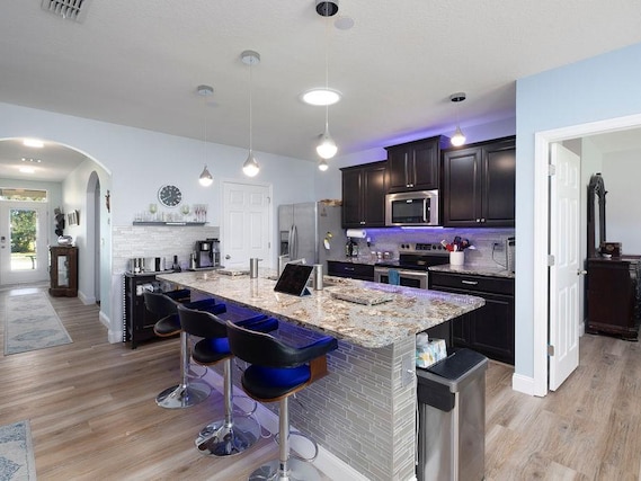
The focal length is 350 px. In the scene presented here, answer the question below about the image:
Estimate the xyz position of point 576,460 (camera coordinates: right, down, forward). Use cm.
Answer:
(152, 130, 204)

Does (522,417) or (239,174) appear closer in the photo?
(522,417)

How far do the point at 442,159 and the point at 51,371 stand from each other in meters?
4.80

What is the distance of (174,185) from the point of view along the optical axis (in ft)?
15.5

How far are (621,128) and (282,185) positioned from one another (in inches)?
179

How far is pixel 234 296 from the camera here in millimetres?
2186

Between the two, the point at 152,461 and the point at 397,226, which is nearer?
the point at 152,461

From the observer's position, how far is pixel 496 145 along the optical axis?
12.2 ft

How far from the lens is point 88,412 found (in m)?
2.67

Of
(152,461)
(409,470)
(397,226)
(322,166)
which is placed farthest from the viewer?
(397,226)

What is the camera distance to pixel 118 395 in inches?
115

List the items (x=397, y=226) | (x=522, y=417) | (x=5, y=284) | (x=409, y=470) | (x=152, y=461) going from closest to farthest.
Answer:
(x=409, y=470), (x=152, y=461), (x=522, y=417), (x=397, y=226), (x=5, y=284)

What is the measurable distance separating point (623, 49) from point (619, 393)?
2652 millimetres

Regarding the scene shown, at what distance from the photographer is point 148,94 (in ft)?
10.7

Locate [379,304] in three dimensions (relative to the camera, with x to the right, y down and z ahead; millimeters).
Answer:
(333, 364, 1960)

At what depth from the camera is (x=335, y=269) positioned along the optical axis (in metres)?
5.27

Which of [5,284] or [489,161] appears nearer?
[489,161]

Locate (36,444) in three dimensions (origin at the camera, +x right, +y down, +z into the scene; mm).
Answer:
(-1855, 1334, 2289)

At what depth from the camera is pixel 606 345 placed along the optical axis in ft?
13.1

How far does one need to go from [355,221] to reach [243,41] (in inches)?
132

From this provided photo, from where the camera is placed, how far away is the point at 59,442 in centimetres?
231

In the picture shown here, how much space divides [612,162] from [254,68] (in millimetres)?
5808

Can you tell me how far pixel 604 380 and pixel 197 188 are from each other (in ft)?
16.7
